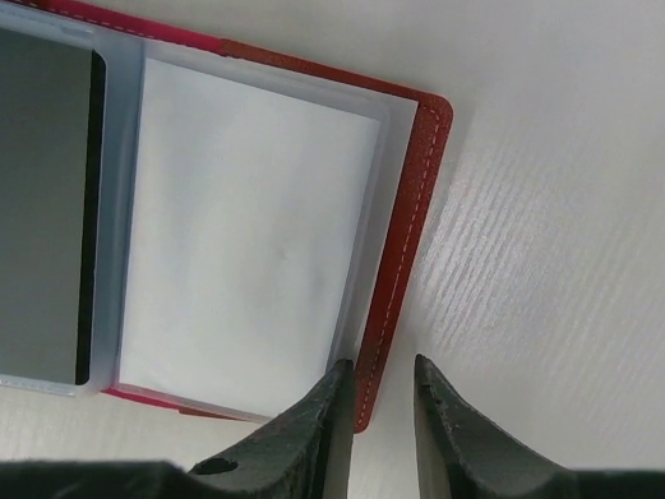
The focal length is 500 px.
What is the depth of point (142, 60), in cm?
12.2
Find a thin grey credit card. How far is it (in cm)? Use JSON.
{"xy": [46, 89], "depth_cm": 11.5}
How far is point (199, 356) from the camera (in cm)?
14.7
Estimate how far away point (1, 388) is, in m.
0.151
